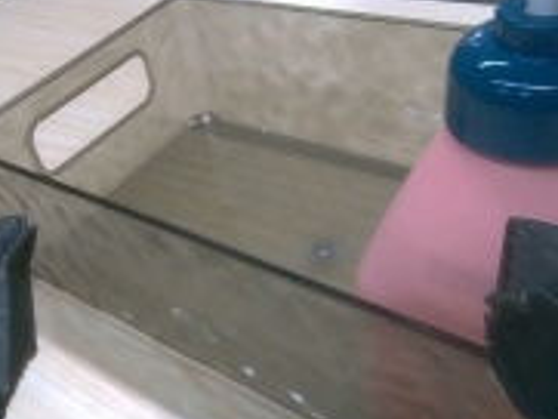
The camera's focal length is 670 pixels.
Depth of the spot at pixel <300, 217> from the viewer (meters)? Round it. Roughly 0.32 meters.
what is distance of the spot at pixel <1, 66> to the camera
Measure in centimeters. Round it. Estimated at 51 centimeters.
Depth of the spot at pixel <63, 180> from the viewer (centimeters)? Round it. Around 32 centimeters.
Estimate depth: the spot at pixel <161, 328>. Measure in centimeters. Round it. Depth: 26 centimeters.
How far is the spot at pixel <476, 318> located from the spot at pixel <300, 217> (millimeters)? It's about 168 millimeters.
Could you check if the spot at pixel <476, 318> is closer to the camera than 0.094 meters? Nope.
